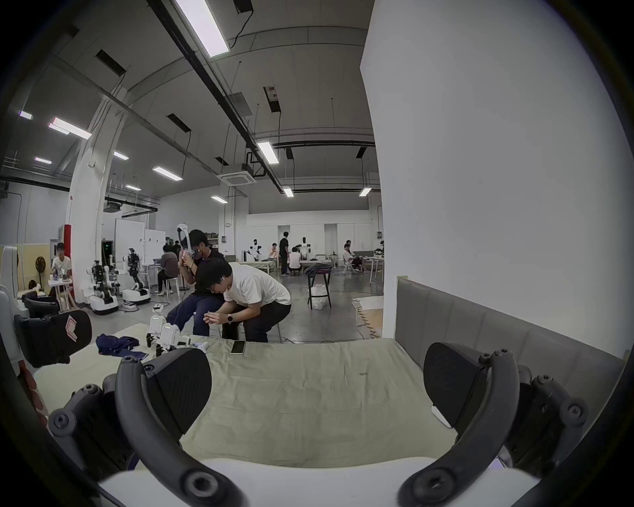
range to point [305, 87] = 3.81 m
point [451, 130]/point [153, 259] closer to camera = point [451, 130]
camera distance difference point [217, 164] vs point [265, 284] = 6.16 m
